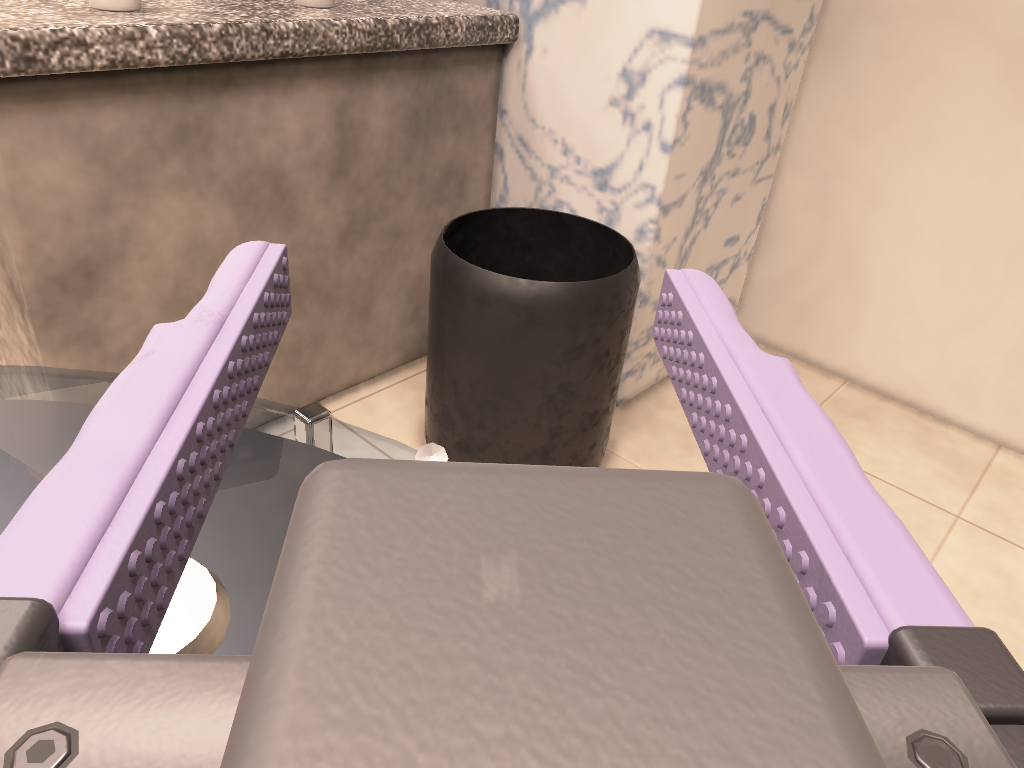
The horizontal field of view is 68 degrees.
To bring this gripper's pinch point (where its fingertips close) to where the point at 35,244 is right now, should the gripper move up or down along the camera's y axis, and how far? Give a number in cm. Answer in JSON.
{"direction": "up", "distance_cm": 22.7}

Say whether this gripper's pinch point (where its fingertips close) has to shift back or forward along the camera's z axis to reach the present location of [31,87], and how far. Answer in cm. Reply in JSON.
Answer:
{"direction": "forward", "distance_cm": 106.9}

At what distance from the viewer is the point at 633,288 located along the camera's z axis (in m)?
1.638

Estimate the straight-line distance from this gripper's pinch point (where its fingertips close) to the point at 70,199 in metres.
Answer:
1.453

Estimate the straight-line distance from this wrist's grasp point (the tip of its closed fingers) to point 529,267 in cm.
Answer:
184.2

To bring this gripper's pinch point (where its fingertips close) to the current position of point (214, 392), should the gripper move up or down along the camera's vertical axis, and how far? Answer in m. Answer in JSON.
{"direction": "down", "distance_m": 0.022}

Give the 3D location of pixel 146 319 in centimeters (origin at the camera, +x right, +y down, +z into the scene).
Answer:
(-75.3, -13.3, 155.8)

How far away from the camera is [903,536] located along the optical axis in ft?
0.318

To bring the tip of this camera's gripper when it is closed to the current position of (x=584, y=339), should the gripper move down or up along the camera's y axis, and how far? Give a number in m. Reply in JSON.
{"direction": "up", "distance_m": 0.073}

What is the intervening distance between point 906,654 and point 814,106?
2.434 meters

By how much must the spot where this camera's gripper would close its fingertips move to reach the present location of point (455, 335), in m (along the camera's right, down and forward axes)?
(-0.115, -0.084, 1.466)

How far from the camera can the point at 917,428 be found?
2.220 meters

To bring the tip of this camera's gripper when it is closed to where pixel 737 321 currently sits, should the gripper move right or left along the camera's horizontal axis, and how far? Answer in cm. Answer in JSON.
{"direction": "right", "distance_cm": 5.2}

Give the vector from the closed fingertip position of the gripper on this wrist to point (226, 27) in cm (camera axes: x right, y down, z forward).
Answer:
(-51.6, -63.3, 121.9)

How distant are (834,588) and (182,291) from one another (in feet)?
5.531

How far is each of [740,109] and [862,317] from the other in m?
0.795

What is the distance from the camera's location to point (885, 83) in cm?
206.2

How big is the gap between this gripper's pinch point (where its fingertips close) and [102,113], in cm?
144.0

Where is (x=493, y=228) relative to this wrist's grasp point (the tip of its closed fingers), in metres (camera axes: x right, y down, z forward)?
(-0.039, -0.371, 1.737)

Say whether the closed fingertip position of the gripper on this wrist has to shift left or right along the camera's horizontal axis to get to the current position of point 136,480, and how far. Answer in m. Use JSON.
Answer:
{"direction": "left", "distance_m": 0.039}
